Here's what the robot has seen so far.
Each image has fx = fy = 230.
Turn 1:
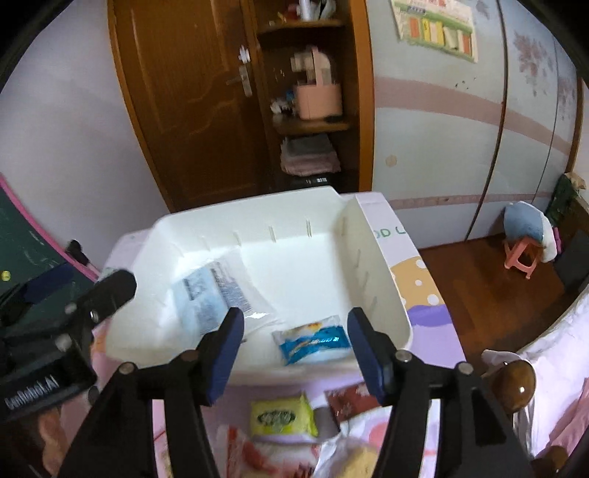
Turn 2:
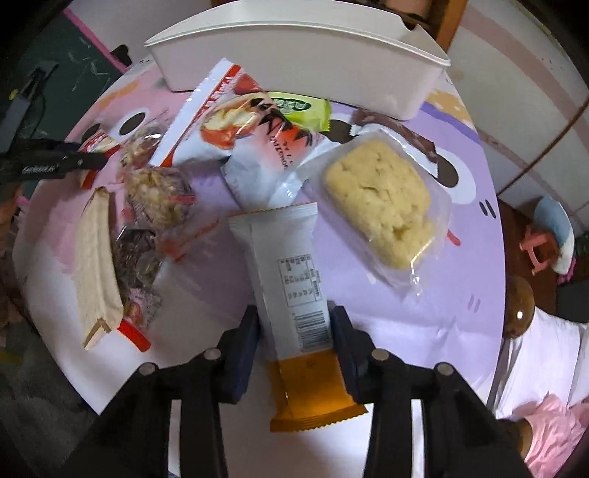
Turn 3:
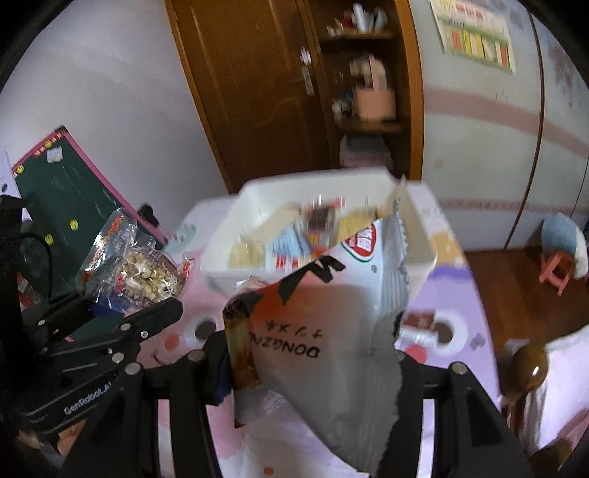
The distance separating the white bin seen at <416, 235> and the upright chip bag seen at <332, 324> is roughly 27.2 centimetres.
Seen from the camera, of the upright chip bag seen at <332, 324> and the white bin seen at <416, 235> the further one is the white bin.
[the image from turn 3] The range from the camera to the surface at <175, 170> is 114.4 centimetres.
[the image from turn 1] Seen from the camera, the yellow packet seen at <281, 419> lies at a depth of 17.6 centimetres.
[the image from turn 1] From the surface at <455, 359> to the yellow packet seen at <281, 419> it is 20.9 centimetres.
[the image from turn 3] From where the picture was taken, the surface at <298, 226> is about 40.6 centimetres away.
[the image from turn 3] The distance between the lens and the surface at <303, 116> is 127.2 centimetres.
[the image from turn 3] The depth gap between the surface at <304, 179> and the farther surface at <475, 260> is 59.8 centimetres.
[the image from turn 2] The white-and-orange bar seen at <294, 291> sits 10.9 centimetres from the camera.
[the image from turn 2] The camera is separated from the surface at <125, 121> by 19.0 centimetres.
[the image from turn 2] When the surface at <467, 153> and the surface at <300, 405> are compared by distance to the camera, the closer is the surface at <300, 405>.
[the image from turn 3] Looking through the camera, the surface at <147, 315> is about 11.6 centimetres away.
